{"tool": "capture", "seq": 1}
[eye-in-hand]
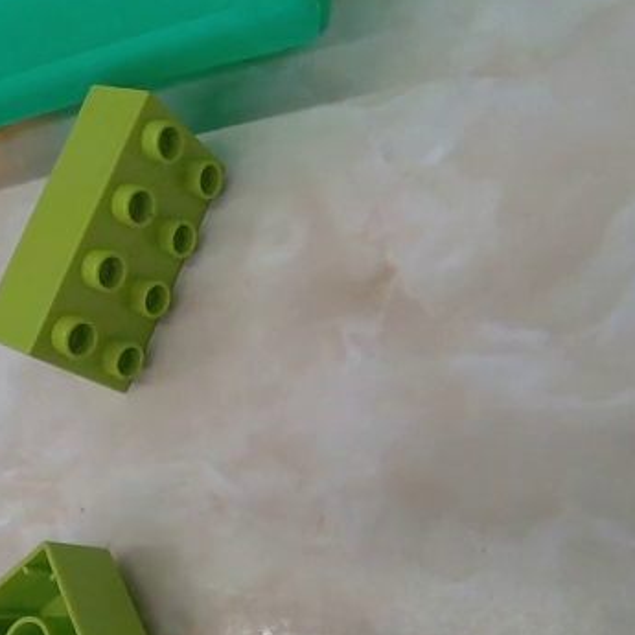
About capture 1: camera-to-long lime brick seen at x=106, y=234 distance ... 16.0 centimetres.
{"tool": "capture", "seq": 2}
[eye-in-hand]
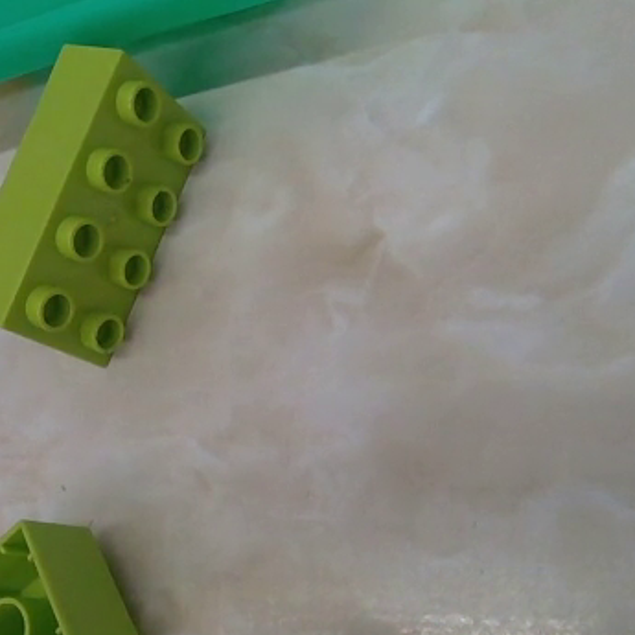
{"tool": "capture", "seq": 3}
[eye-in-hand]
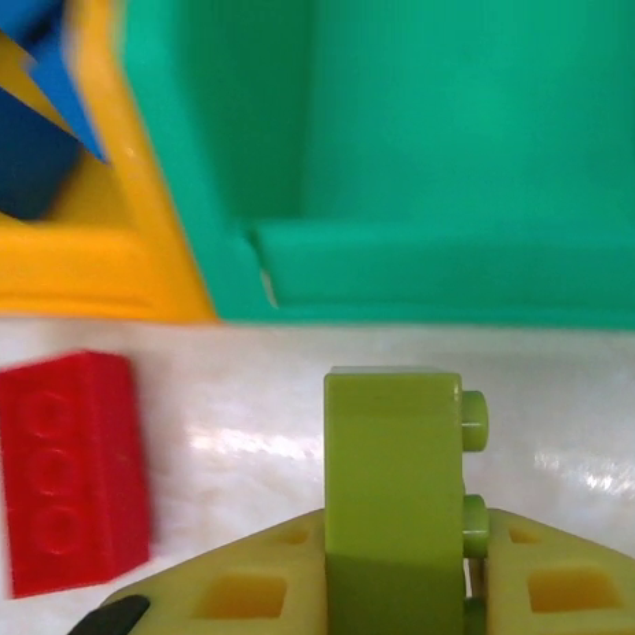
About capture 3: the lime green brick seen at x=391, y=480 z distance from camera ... 7.8 centimetres.
